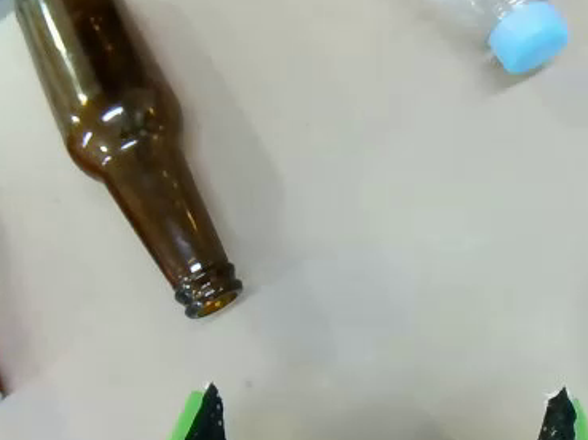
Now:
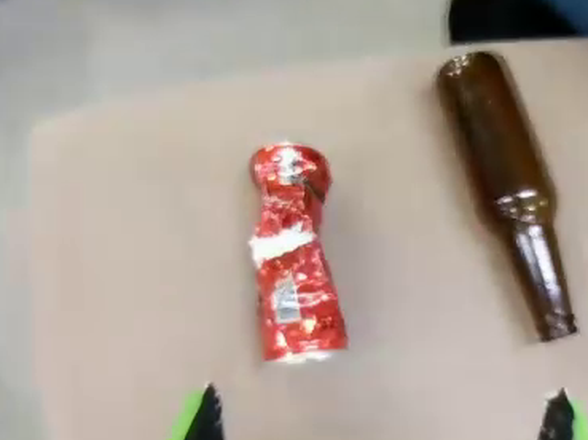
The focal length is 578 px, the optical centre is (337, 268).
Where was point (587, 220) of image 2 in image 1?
[269, 104]
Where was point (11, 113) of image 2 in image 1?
out of view
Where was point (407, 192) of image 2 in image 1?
[37, 168]
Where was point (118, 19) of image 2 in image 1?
hidden
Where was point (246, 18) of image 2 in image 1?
hidden
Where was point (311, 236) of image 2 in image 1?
out of view
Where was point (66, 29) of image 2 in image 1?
out of view
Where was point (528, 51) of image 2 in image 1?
out of view
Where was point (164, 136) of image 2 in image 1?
out of view
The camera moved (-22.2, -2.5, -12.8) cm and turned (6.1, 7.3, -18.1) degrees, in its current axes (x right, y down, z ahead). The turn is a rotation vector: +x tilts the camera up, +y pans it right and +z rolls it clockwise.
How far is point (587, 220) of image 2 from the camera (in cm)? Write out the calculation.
In image 1: (269, 104)
Lens distortion: too large to triangulate
Estimated depth ≈ 38.8 cm
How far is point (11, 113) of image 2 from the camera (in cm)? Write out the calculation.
In image 1: out of view, so can't triangulate
Estimated depth ≈ 129.6 cm
